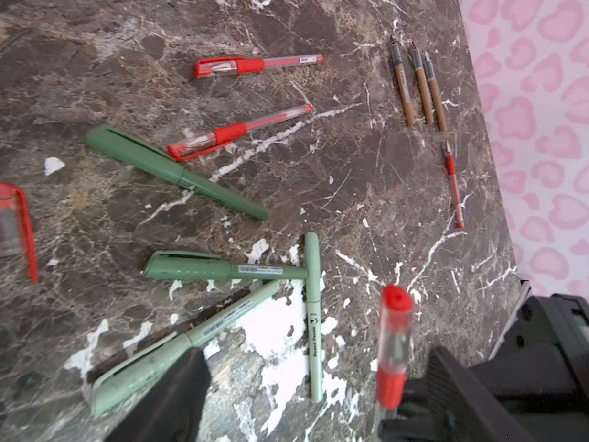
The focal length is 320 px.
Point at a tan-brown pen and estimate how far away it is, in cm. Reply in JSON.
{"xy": [394, 47], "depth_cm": 46.0}
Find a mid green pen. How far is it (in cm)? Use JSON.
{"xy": [149, 364], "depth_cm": 19.7}
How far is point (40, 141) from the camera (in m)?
0.185
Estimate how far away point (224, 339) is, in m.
0.242
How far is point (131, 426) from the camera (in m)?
0.065
